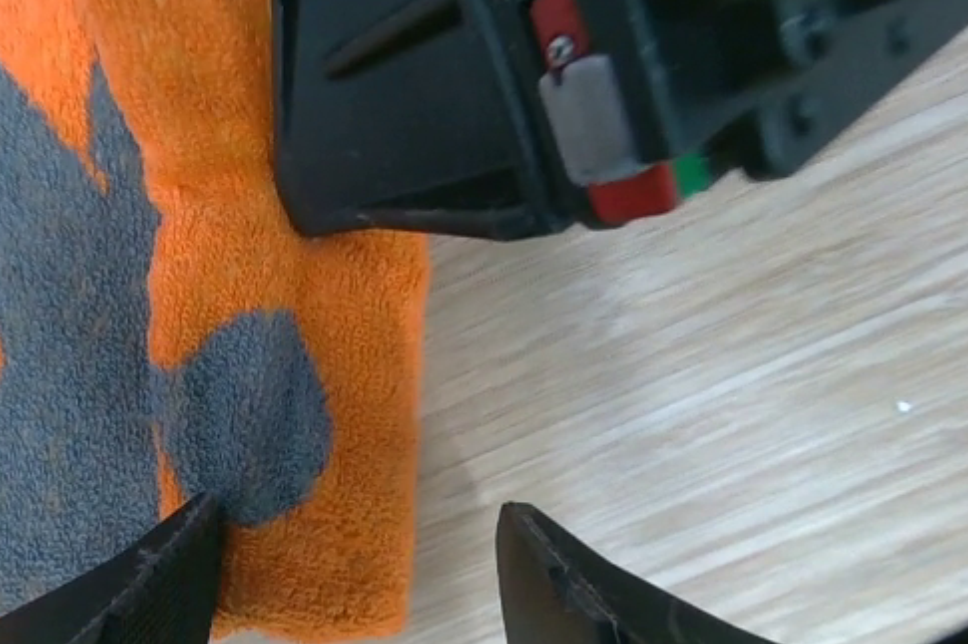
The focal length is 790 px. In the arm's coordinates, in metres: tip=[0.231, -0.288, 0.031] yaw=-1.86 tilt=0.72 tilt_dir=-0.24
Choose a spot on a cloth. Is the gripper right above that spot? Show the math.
Cloth: pixel (42, 320)
Going straight down, the gripper lands at: (366, 512)
Error right in the picture ≈ -0.064 m
Error up in the picture ≈ 0.037 m
Picture right, in the arm's axes = (cos(yaw), sin(yaw)) = (cos(-1.86), sin(-1.86)) = (-0.285, -0.958)
Picture up, in the arm's axes = (-sin(yaw), cos(yaw)) = (0.958, -0.285)
Move = error right × picture right + error up × picture up = -0.064 × (-0.285, -0.958) + 0.037 × (0.958, -0.285) = (0.054, 0.051) m
New position = tip + move = (0.231, -0.288) + (0.054, 0.051) = (0.285, -0.237) m
Length of the move = √(0.054² + 0.051²) = 0.074 m
Lined up (within 0.02 m)? 0.074 ≥ 0.02, so no
